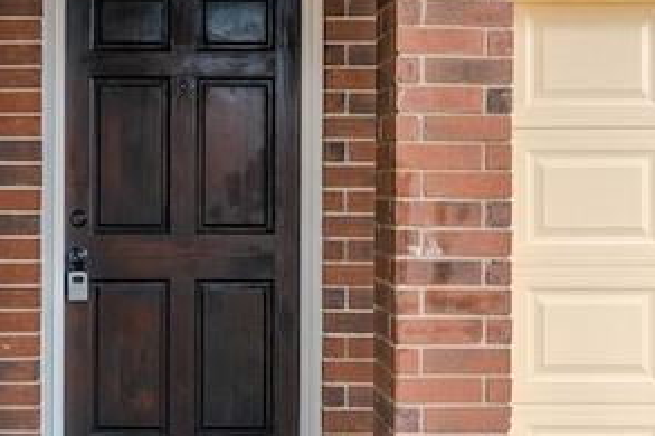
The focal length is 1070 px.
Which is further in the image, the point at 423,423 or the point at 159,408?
the point at 159,408

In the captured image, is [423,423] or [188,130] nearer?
[423,423]

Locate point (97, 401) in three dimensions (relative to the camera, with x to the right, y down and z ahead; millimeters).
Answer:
(-892, 714, 4092)

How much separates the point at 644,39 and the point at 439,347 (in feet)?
5.19

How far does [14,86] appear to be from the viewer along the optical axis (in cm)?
377

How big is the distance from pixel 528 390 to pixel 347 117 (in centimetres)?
122

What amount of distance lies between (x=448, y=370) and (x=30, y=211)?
63.0 inches

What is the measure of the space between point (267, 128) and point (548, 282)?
47.0 inches

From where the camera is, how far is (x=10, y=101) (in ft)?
12.4

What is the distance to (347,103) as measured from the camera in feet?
13.0

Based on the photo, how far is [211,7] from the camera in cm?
408

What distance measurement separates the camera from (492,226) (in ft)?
10.7

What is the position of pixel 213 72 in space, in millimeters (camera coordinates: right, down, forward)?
(-437, -558, 4080)

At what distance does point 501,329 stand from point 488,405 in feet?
0.75

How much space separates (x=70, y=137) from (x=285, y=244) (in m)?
0.92

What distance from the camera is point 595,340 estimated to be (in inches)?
163

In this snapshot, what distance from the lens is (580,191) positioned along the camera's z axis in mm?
4116

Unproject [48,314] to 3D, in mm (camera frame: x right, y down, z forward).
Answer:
(-1040, 361, 3907)

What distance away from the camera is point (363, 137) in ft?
13.0

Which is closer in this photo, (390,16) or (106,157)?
(390,16)

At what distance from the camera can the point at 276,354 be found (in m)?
4.16
